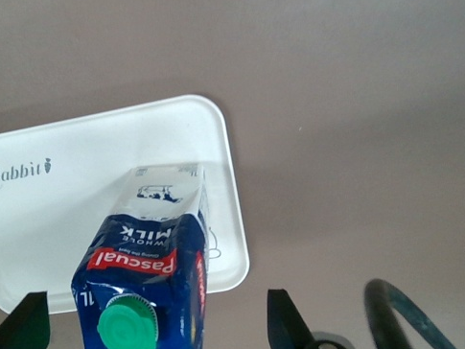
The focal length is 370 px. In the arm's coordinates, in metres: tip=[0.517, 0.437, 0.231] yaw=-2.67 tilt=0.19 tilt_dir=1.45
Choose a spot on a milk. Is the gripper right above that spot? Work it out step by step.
Milk: at (147, 265)
Spot straight below the gripper: (191, 165)
Error right in the image ≈ -0.016 m
Error up in the image ≈ -0.016 m
Image right, in the arm's axes = (cos(yaw), sin(yaw)) = (cos(-2.67), sin(-2.67)) = (-0.891, -0.454)
Image up, in the arm's axes = (-sin(yaw), cos(yaw)) = (0.454, -0.891)
Move = error right * image right + error up * image up = -0.016 * (-0.891, -0.454) + (-0.016) * (0.454, -0.891) = (0.007, 0.022) m
Goal = tip + move = (0.517, 0.437) + (0.007, 0.022) = (0.524, 0.459) m
Length of the move = sqrt(0.007^2 + 0.022^2) = 0.023 m
Lined up (within 0.02 m)? 0.023 >= 0.02, so no
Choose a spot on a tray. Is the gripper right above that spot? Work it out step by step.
Tray: at (47, 209)
Spot straight below the gripper: (191, 165)
Error right in the image ≈ -0.158 m
Error up in the image ≈ -0.055 m
Image right, in the arm's axes = (cos(yaw), sin(yaw)) = (cos(-2.67), sin(-2.67)) = (-0.891, -0.454)
Image up, in the arm's axes = (-sin(yaw), cos(yaw)) = (0.454, -0.891)
Move = error right * image right + error up * image up = -0.158 * (-0.891, -0.454) + (-0.055) * (0.454, -0.891) = (0.116, 0.121) m
Goal = tip + move = (0.517, 0.437) + (0.116, 0.121) = (0.633, 0.558) m
Length of the move = sqrt(0.116^2 + 0.121^2) = 0.168 m
Lined up (within 0.02 m)? 0.168 >= 0.02, so no
